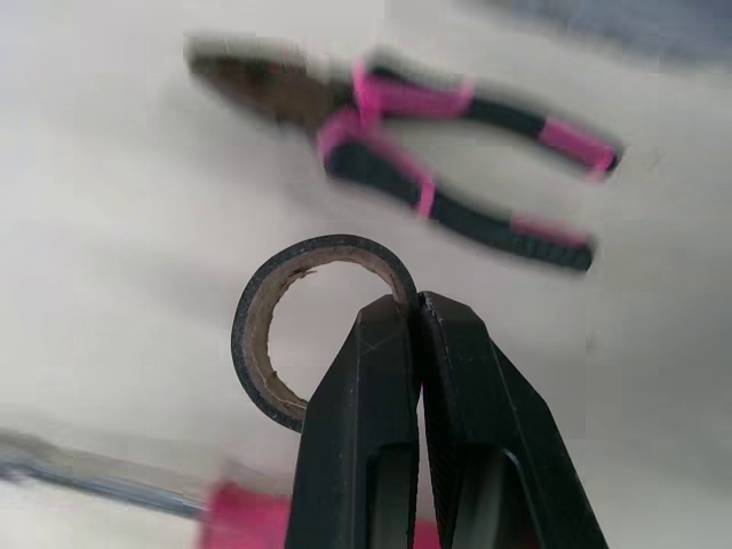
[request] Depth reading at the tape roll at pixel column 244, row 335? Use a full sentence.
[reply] In this image, the depth of the tape roll at pixel column 244, row 335 is roughly 0.091 m.
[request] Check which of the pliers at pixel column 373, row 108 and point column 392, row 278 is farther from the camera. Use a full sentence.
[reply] Of the pliers at pixel column 373, row 108 and point column 392, row 278, the one farther from the camera is the pliers at pixel column 373, row 108.
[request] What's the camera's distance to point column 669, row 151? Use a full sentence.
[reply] The camera is separated from point column 669, row 151 by 0.154 m.
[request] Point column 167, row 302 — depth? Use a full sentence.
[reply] From where the picture was taken, point column 167, row 302 is about 0.135 m away.
